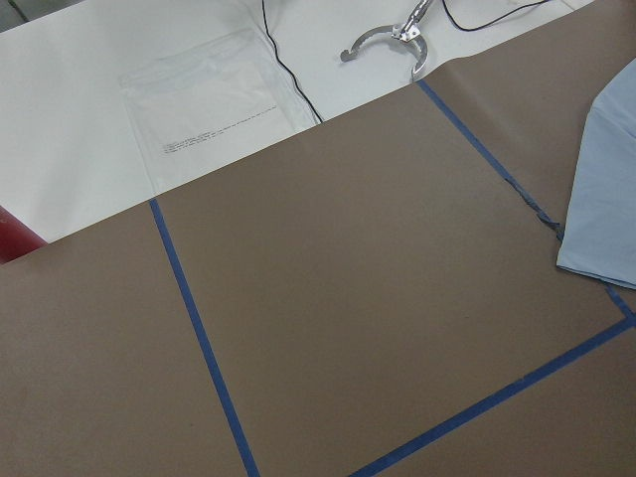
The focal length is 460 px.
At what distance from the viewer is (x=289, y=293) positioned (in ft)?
1.695

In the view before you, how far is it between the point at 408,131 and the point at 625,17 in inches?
15.17

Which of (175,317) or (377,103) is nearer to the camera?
(175,317)

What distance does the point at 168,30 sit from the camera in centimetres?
93.4

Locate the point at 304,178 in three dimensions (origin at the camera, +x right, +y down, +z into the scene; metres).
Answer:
(-0.018, -0.080, 0.591)

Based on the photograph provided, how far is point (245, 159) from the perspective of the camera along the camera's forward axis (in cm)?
61.5

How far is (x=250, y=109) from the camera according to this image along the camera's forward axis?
31.67 inches

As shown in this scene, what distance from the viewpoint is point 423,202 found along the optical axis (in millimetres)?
556

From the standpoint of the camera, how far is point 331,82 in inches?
32.11

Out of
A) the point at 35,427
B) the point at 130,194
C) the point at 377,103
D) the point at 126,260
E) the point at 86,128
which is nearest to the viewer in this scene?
the point at 35,427

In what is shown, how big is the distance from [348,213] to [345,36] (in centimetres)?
47.2

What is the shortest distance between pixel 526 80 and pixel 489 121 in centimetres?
9.2

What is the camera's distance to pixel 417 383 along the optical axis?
456 mm

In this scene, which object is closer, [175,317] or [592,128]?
[175,317]

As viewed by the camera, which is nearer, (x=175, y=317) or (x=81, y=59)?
(x=175, y=317)

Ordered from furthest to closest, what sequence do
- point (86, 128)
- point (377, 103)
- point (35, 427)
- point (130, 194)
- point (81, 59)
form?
1. point (81, 59)
2. point (86, 128)
3. point (130, 194)
4. point (377, 103)
5. point (35, 427)

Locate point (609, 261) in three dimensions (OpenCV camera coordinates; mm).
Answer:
(312, 22, 494)

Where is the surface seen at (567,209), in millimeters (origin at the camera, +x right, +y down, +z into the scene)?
(287, -37, 532)

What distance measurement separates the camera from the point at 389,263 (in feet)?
1.712

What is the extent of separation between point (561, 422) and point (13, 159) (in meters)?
0.905

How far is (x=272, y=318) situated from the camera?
504 mm

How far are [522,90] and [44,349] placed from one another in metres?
0.675

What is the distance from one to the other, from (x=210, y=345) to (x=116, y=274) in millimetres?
153
